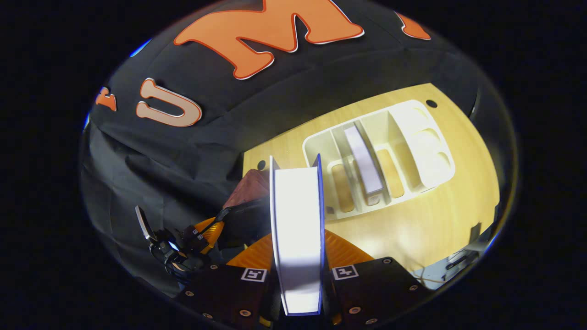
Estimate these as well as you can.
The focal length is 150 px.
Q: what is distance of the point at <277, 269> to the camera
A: 0.078 metres.
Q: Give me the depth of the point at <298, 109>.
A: 0.514 metres.
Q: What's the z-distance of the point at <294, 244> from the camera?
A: 0.091 metres.
